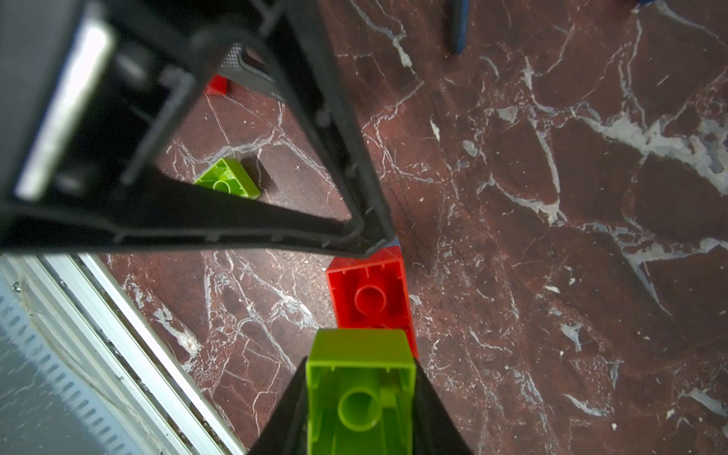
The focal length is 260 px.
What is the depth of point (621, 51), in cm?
16.5
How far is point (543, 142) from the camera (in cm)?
17.9
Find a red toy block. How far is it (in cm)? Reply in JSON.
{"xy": [221, 86], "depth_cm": 19.0}
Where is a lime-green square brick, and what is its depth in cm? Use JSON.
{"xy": [360, 364], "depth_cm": 7.4}
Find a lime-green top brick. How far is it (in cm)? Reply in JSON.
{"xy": [226, 177], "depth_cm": 19.2}
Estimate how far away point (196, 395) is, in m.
0.244
